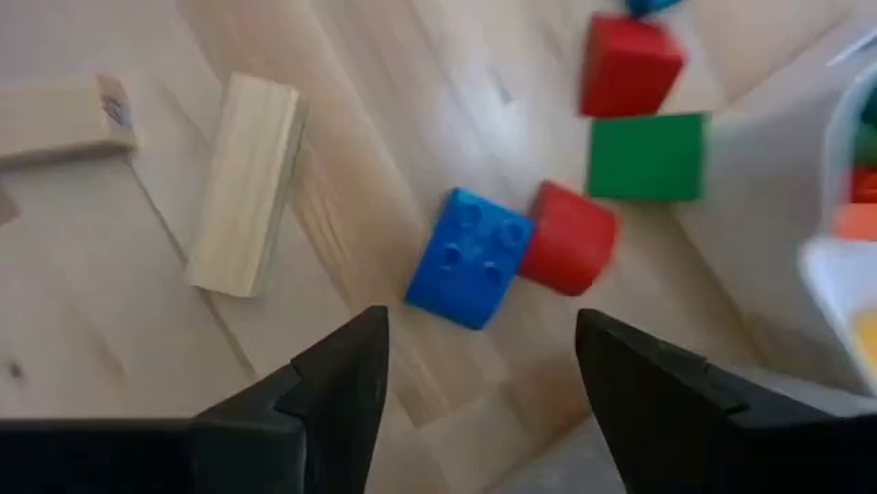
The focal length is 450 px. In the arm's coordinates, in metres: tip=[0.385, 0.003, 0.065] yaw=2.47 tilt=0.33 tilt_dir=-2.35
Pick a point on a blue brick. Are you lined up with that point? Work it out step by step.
Blue brick: pixel (476, 247)
Where the gripper would land: (468, 296)
Gap right in the picture ≈ 0.003 m
Gap up in the picture ≈ 0.017 m
Picture right, in the arm's axes = (cos(yaw), sin(yaw)) = (cos(2.47), sin(2.47)) = (-0.783, 0.622)
Picture up, in the arm's axes = (-sin(yaw), cos(yaw)) = (-0.622, -0.783)
Move = gap right · picture right + gap up · picture up = 0.003 · (-0.783, 0.622) + 0.017 · (-0.622, -0.783) = (-0.013, -0.011) m
New position = tip + move = (0.385, 0.003) + (-0.013, -0.011) = (0.372, -0.008) m
Length of the move = √((-0.013)² + (-0.011)²) = 0.017 m
Lined up (within 0.02 m)? 0.017 < 0.02, so yes
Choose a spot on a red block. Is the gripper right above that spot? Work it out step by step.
Red block: pixel (567, 255)
Where the gripper would land: (468, 296)
Gap right in the picture ≈ 0.036 m
Gap up in the picture ≈ 0.014 m
Picture right, in the arm's axes = (cos(yaw), sin(yaw)) = (cos(2.47), sin(2.47)) = (-0.783, 0.622)
Picture up, in the arm's axes = (-sin(yaw), cos(yaw)) = (-0.622, -0.783)
Move = gap right · picture right + gap up · picture up = 0.036 · (-0.783, 0.622) + 0.014 · (-0.622, -0.783) = (-0.037, 0.011) m
New position = tip + move = (0.385, 0.003) + (-0.037, 0.011) = (0.348, 0.014) m
Length of the move = √((-0.037)² + 0.011²) = 0.039 m
Lined up (within 0.02 m)? 0.039 ≥ 0.02, so no
